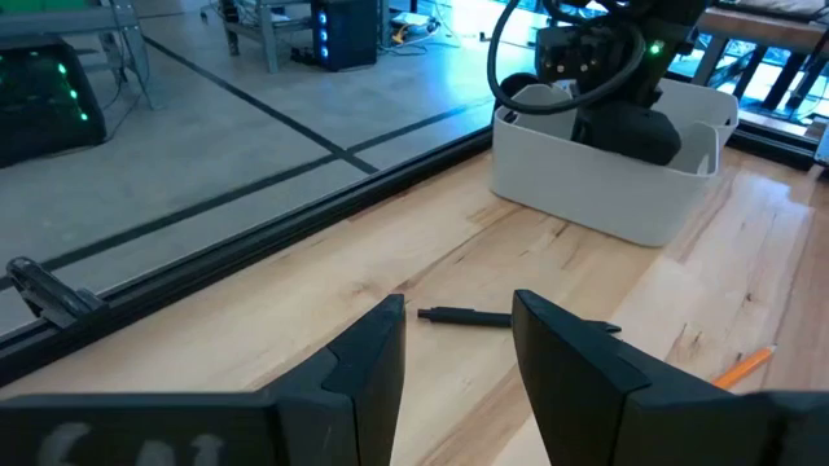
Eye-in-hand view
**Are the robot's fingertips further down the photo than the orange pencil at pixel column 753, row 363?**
No.

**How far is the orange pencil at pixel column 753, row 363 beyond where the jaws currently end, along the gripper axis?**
Approximately 143 mm.

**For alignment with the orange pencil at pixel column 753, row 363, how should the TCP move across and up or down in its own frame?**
The sideways and vertical offset from the gripper's axis to the orange pencil at pixel column 753, row 363 is 219 mm to the right and 124 mm down.

